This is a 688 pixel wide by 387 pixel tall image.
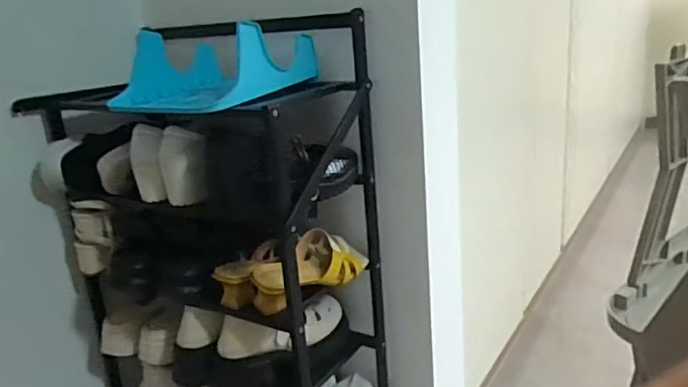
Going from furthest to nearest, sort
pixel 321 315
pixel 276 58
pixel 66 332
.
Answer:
1. pixel 66 332
2. pixel 321 315
3. pixel 276 58

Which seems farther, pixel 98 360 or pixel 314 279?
pixel 98 360

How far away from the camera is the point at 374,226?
3.009ft

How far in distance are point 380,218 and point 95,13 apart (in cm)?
66.5

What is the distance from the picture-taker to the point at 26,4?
0.943m

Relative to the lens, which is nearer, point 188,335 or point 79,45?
point 188,335

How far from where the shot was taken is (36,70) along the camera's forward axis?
946 mm

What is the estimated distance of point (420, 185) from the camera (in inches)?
34.61

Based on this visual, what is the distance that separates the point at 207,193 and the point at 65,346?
1.653ft

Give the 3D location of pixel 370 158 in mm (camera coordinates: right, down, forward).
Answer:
(42, -55, 876)

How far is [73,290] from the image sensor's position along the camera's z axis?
105.3 centimetres

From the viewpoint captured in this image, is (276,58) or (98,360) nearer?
(276,58)

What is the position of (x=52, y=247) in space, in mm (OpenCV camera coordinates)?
(-516, 96, 1001)

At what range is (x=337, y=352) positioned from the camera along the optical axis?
0.953m

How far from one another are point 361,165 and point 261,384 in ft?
1.235

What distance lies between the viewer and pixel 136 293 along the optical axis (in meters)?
0.974

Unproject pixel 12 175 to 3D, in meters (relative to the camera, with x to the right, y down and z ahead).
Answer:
(-0.535, -0.029, 0.912)

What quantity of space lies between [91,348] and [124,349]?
9.2cm

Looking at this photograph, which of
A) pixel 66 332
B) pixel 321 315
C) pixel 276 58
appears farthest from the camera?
pixel 66 332

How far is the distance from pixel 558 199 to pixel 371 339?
94.9 centimetres

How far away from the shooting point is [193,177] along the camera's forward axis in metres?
0.820

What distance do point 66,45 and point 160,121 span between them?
34.2cm

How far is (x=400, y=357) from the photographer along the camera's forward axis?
98.2 cm
